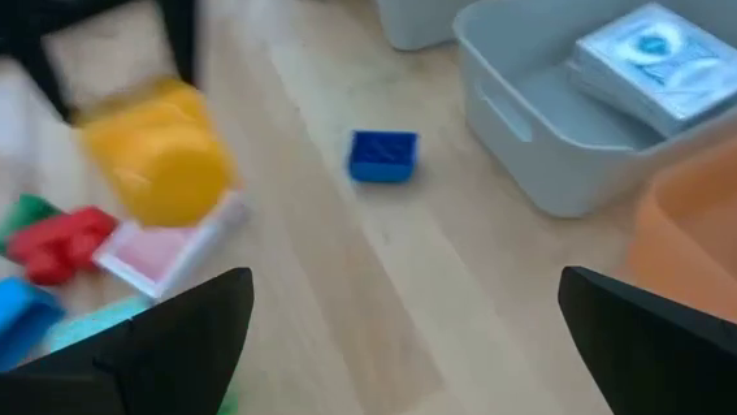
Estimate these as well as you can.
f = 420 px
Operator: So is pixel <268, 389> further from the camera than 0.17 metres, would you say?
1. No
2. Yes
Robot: 2. Yes
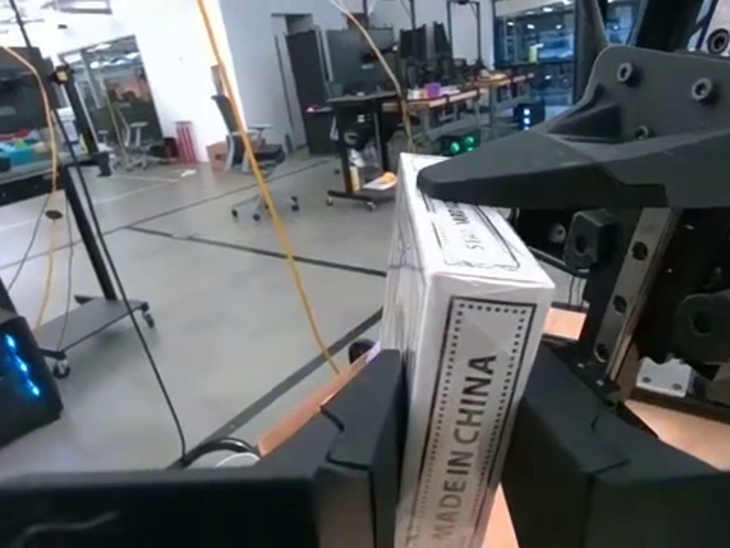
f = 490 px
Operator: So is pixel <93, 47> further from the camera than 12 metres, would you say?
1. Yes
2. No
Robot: 2. No
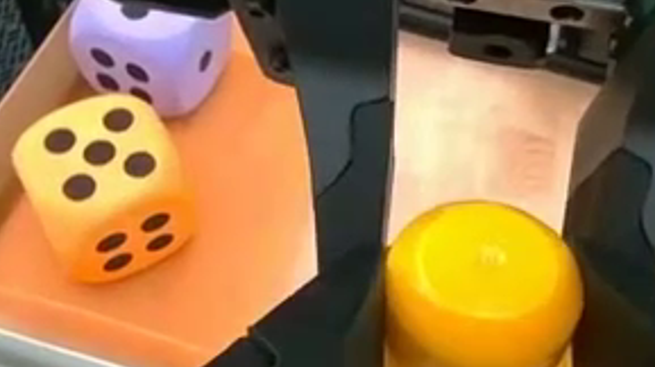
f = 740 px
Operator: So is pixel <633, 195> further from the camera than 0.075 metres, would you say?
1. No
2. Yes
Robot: 2. Yes
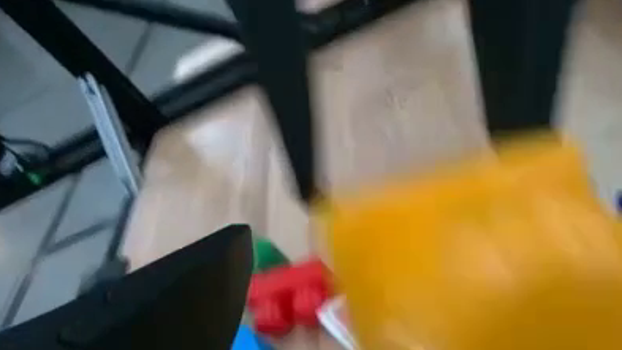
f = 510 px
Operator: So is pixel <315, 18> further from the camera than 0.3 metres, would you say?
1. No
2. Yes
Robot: 2. Yes
